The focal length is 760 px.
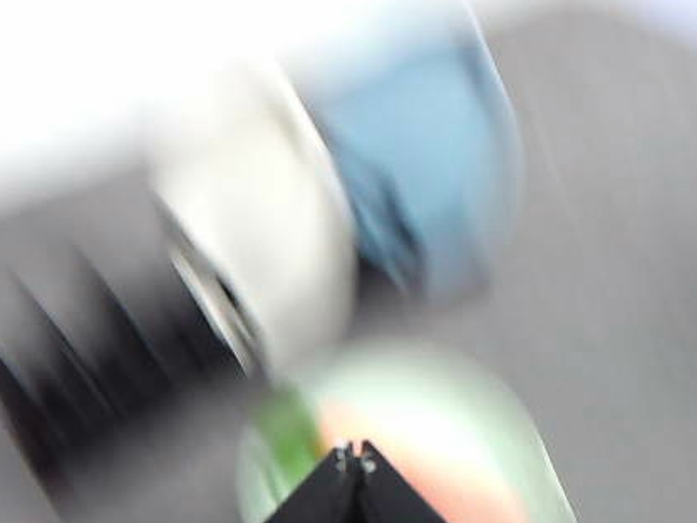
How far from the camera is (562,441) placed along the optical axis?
0.565 meters

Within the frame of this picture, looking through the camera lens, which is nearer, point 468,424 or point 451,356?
point 468,424

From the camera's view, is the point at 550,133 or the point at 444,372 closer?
the point at 444,372

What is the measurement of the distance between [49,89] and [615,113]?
0.642 metres

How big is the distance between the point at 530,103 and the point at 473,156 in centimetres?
36.6

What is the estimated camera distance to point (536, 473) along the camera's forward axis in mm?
542

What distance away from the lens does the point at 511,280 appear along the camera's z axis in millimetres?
715

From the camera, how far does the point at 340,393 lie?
0.604 meters

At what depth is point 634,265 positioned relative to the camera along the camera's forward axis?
729mm

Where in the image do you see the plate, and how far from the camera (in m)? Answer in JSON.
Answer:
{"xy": [468, 411], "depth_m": 0.590}

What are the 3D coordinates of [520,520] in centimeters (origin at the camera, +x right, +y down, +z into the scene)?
(11.5, 17.4, 50.1)

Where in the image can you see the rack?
(72, 371)

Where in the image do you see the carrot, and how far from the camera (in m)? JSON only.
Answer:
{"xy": [485, 505], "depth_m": 0.513}

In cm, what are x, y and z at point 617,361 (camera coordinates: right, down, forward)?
(22.4, 8.3, 63.0)

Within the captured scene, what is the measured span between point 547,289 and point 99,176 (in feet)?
1.608

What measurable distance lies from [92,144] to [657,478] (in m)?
0.632

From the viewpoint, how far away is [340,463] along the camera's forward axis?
0.118 metres

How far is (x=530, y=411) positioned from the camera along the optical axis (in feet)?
1.932

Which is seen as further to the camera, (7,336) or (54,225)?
(54,225)

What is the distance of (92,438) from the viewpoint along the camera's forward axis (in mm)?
558
